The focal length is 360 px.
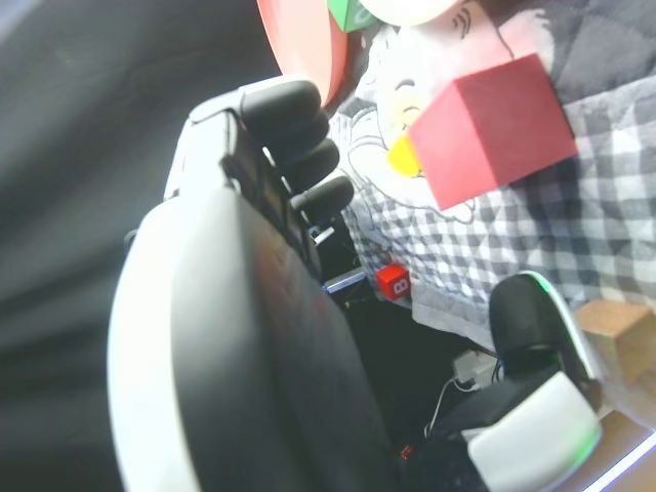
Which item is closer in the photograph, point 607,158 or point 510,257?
point 607,158

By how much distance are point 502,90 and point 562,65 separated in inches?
1.08

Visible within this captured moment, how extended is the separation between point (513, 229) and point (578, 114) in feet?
0.262

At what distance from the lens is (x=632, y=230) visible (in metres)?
0.134

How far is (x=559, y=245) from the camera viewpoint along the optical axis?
17.7cm

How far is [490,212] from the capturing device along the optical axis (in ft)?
0.727

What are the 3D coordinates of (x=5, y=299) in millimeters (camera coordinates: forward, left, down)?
(472, 460, 28)

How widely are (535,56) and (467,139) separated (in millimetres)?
48

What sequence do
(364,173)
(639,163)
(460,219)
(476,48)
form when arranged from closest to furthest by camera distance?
(639,163) → (476,48) → (460,219) → (364,173)

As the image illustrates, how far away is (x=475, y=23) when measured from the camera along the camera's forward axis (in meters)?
0.165

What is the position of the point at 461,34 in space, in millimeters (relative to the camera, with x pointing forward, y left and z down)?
(174, -64, -125)

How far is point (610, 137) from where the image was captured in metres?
0.129

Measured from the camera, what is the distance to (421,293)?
0.420 m

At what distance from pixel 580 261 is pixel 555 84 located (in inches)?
3.24

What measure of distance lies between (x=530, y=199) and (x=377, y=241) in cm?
26.9

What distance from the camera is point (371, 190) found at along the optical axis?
1.223 feet

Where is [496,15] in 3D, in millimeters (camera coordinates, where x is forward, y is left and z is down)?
(153, -72, -119)

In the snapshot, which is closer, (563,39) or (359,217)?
(563,39)

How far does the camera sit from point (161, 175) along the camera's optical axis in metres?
0.510

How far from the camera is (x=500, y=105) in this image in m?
0.135

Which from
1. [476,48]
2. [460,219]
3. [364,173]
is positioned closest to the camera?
[476,48]

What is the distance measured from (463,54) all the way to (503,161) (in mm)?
84

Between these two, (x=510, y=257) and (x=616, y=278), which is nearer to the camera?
(x=616, y=278)
